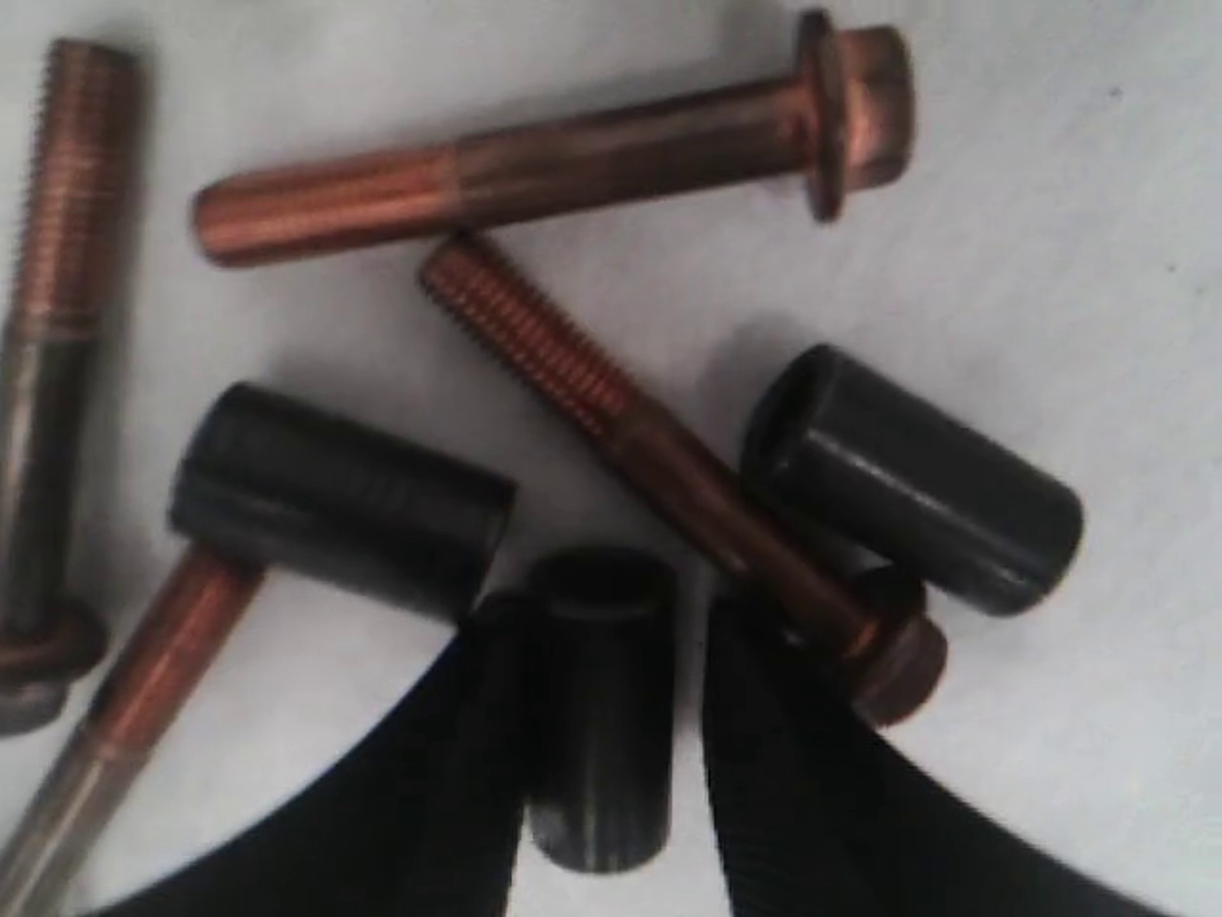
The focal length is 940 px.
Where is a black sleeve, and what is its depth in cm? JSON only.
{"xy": [596, 767], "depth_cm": 10.4}
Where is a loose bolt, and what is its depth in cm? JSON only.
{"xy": [669, 461], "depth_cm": 10.4}
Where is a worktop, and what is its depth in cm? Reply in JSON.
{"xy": [1146, 287], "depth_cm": 10.6}
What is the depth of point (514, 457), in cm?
11.3
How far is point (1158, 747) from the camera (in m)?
0.11
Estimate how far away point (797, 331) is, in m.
0.11
